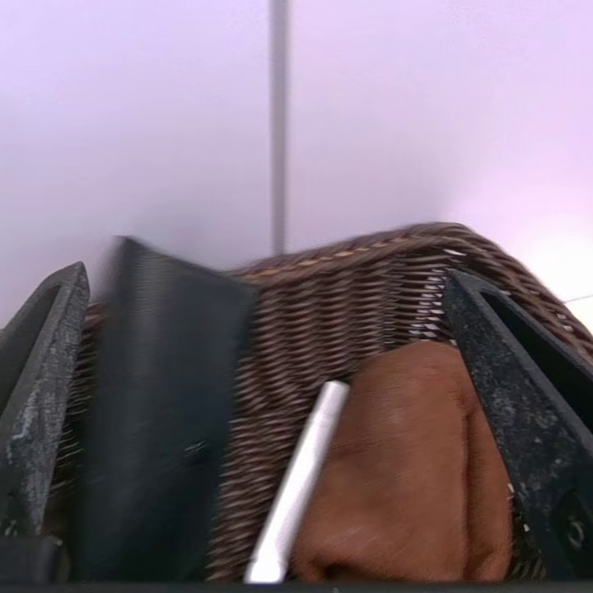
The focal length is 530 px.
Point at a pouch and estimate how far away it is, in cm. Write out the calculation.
Position in the image: (159, 412)
Edges: (88, 406), (230, 431)
Span in the image = sqrt((230 - 88)**2 + (431 - 406)**2) = 144 px
True span ~ 6.4 cm
Distance from the camera = focal length * true span / span in the image = 530 * 6.4 / 144 = 23.6 cm
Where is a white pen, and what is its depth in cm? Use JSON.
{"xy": [302, 487], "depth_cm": 28.4}
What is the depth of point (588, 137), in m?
0.273
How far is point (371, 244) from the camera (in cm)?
28.4
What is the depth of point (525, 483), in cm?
9.1
